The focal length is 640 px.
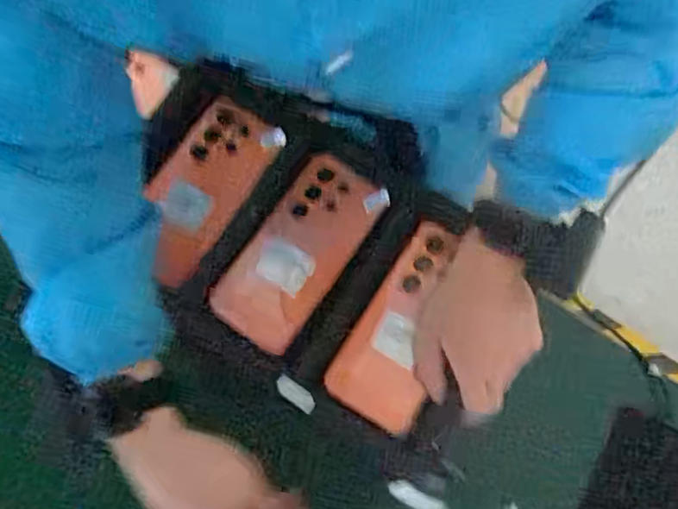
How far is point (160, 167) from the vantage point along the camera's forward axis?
1.859ft

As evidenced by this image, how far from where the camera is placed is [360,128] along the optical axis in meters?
0.567

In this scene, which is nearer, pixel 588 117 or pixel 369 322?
pixel 588 117

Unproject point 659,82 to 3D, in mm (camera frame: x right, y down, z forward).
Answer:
(206, -111, 410)

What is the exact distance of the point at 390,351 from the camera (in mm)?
534

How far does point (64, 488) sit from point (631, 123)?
72.8 cm

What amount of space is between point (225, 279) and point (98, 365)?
0.509ft

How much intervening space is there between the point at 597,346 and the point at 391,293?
10.51 inches

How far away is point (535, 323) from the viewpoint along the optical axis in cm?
51.8

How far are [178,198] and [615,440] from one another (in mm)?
493

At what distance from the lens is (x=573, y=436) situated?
66.3 centimetres

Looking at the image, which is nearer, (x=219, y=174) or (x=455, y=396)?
(x=455, y=396)

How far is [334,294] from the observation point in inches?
21.64

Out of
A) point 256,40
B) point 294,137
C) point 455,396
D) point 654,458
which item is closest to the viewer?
point 256,40

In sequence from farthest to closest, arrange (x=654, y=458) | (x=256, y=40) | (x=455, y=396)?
1. (x=654, y=458)
2. (x=455, y=396)
3. (x=256, y=40)

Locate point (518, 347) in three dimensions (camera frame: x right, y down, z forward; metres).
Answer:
(0.145, 0.075, 0.514)

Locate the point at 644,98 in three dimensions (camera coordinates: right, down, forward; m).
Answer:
(0.203, -0.103, 0.423)

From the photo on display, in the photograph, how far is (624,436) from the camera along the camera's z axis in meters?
0.646

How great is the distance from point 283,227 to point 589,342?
356mm

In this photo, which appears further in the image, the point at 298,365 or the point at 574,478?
the point at 574,478

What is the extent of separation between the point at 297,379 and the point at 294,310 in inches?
2.30

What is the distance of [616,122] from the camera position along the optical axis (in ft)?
1.416

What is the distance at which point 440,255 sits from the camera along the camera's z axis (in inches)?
21.68
